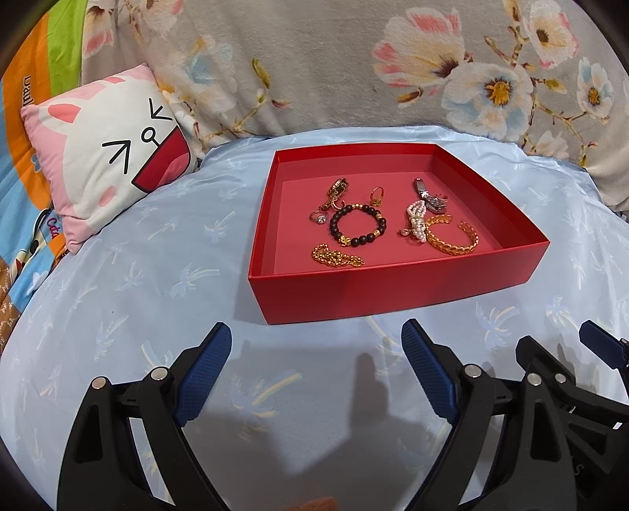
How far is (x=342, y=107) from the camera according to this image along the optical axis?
0.416m

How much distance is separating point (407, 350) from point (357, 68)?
459 millimetres

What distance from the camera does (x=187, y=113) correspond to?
1.487ft

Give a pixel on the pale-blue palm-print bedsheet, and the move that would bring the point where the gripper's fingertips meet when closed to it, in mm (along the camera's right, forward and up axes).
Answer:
(138,283), offset (-184, 71, 5)

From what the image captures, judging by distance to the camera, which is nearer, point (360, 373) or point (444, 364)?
point (444, 364)

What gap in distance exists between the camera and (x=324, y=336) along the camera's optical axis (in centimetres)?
15.5

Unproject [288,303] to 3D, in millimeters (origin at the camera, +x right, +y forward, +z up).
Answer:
(-16, 148, -30)

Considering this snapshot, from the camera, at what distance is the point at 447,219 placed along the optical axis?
0.773 ft

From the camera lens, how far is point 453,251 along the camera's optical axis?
0.653ft

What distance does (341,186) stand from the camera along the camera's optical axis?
0.944 feet

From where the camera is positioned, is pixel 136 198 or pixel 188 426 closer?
pixel 188 426

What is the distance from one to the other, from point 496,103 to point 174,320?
2.036 ft

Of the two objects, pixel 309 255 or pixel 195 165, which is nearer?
pixel 309 255

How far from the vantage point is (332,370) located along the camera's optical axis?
13.6cm

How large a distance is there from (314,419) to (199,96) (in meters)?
0.595

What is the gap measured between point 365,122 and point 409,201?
26.2cm

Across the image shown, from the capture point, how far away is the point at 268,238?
199 millimetres

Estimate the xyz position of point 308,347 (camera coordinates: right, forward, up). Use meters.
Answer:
(-0.004, 0.150, -0.060)
